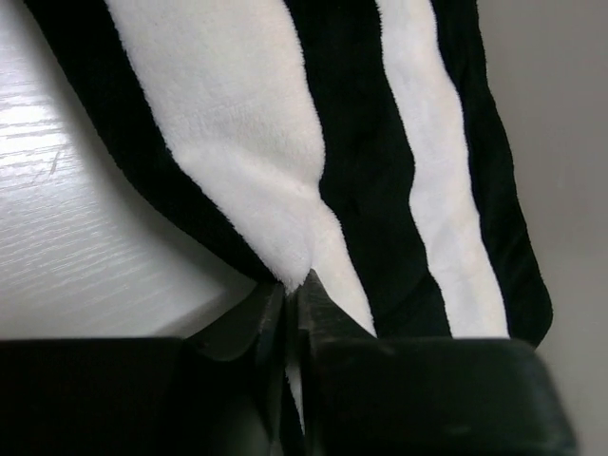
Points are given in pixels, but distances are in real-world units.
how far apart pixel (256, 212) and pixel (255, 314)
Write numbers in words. four centimetres
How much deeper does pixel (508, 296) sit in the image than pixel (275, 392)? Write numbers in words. seventeen centimetres
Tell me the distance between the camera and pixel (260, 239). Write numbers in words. twelve centimetres
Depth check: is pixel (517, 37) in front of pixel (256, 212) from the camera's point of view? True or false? false
